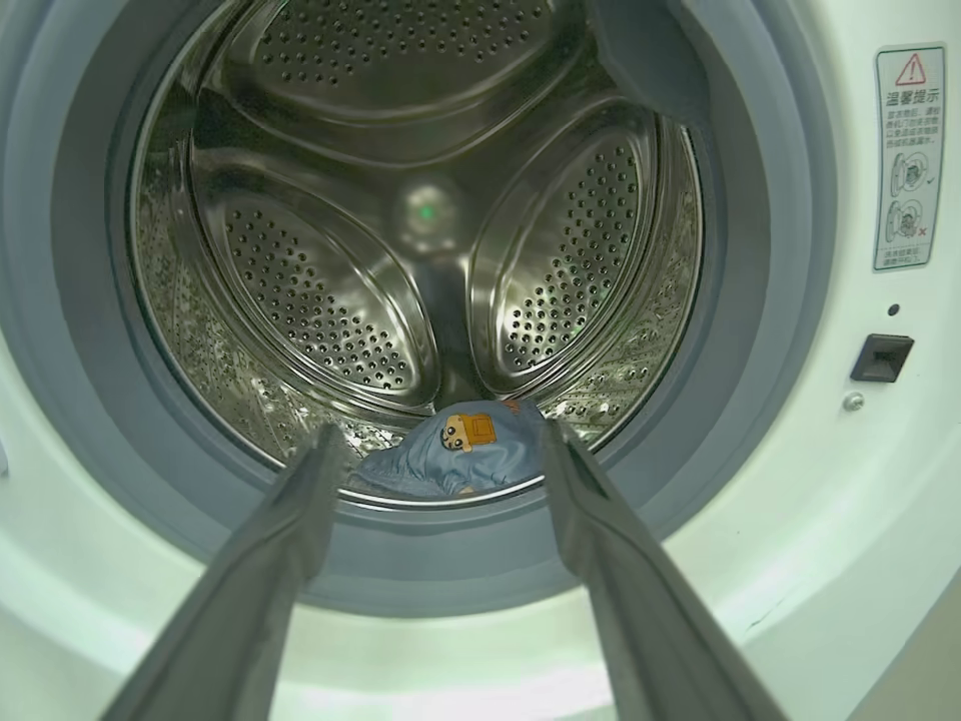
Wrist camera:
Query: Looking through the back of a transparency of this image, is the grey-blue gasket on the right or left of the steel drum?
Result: left
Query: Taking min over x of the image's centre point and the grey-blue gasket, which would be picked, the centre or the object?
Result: the centre
